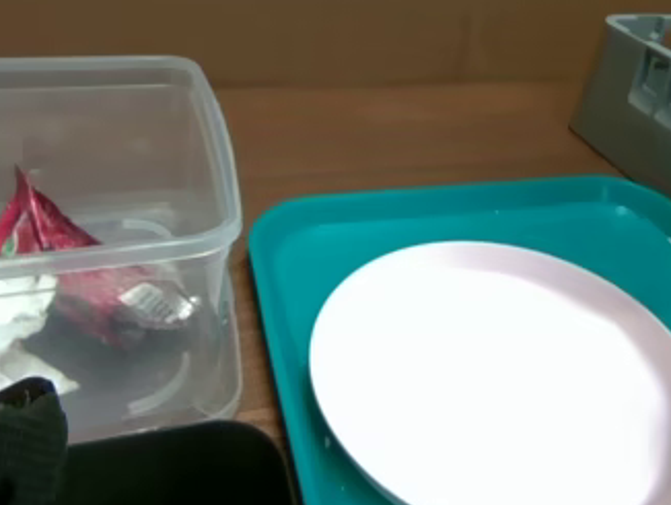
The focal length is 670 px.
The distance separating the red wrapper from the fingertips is 0.184 meters.
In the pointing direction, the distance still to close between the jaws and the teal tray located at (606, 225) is 0.335 meters.
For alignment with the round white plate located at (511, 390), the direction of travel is right.
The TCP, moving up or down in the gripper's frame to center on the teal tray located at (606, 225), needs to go 0.162 meters down.
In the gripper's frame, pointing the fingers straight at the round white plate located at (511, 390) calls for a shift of 0.060 meters to the right and 0.159 meters down.
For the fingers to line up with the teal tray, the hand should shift 0.153 meters to the right.
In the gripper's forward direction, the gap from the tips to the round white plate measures 0.173 meters.
